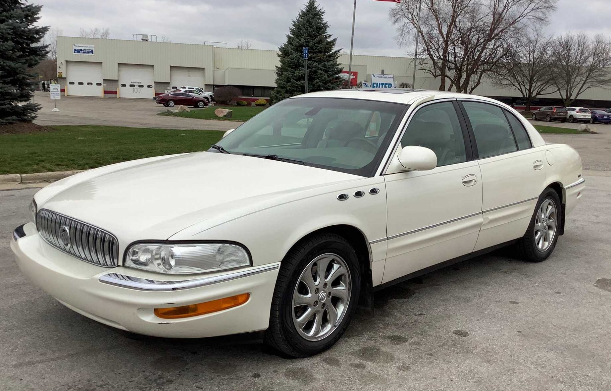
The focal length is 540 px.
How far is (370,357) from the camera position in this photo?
318cm

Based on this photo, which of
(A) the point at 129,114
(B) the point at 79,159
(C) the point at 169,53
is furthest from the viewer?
(C) the point at 169,53

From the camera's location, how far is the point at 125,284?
2.55 meters

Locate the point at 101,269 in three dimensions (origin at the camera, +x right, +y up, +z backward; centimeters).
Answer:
(-101, -37, -270)

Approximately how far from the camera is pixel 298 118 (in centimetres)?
429

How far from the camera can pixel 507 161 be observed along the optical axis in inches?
177

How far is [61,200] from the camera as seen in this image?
3.19 meters

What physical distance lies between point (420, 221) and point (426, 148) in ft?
1.68

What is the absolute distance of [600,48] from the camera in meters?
56.8

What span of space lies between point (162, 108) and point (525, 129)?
130 ft

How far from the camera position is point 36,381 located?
9.07 feet

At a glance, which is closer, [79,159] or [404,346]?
[404,346]

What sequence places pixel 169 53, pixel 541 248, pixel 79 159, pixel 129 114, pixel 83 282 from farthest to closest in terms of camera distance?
pixel 169 53
pixel 129 114
pixel 79 159
pixel 541 248
pixel 83 282

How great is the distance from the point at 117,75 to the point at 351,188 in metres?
61.1

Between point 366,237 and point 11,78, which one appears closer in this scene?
point 366,237

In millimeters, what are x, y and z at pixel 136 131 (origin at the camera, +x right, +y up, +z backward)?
(-5656, 2161, -18203)

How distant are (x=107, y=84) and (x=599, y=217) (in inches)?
2340

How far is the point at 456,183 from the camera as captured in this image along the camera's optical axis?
394 cm

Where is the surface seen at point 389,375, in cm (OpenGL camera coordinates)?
(46, -98, -296)

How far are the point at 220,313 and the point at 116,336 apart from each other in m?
1.05

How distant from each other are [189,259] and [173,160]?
1.73 metres

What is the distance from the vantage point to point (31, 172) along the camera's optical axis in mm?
8914

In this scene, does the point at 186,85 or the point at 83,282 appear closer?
the point at 83,282
